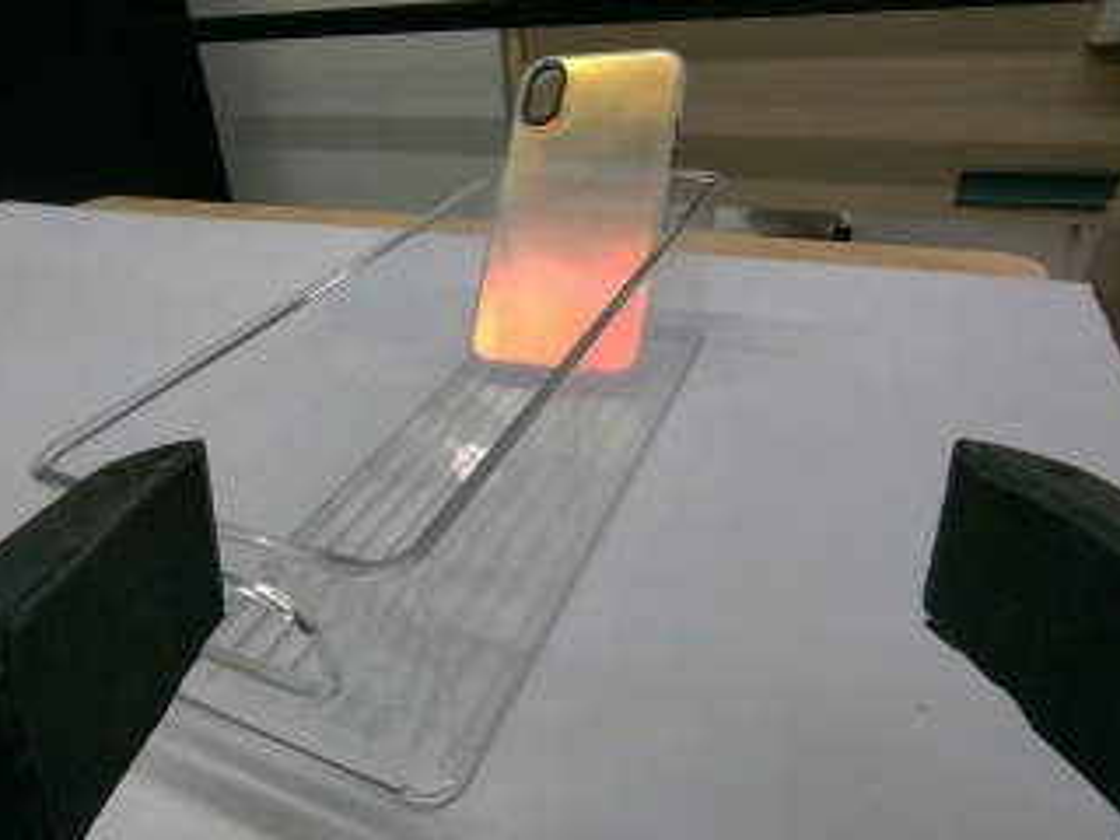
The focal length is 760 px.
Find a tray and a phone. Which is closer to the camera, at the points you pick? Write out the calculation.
Tray: pixel (288, 554), depth ≈ 13.1 cm
Phone: pixel (579, 211), depth ≈ 32.1 cm
Comparison: 13.1 < 32.1
Closer to the camera: tray
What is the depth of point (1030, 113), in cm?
115.9
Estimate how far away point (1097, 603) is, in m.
0.070
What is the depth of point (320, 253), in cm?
48.9
